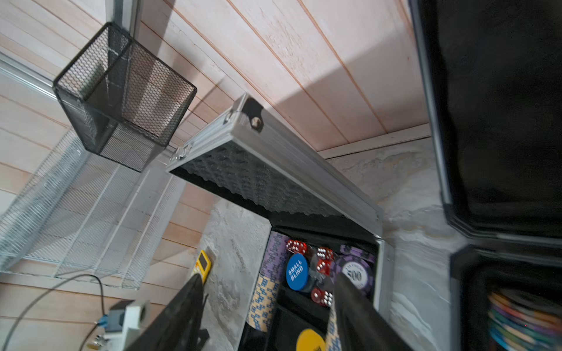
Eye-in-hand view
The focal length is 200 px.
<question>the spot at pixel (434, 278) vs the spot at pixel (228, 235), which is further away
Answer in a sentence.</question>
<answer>Measured from the camera, the farther of the spot at pixel (434, 278) and the spot at pixel (228, 235) is the spot at pixel (228, 235).</answer>
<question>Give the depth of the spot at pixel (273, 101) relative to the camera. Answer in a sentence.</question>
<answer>The range from the camera to the spot at pixel (273, 101) is 37.6 centimetres.</answer>
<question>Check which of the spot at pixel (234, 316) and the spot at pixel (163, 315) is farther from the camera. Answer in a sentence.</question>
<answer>Of the spot at pixel (234, 316) and the spot at pixel (163, 315), the one farther from the camera is the spot at pixel (234, 316).</answer>
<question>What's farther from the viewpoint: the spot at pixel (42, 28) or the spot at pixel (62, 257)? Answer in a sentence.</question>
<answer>In terms of distance to the camera, between the spot at pixel (42, 28) and the spot at pixel (62, 257) the larger belongs to the spot at pixel (62, 257).</answer>
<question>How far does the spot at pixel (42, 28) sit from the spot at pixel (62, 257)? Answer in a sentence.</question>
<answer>The real-world distance between the spot at pixel (62, 257) and the spot at pixel (42, 28) is approximately 48.4 centimetres.</answer>
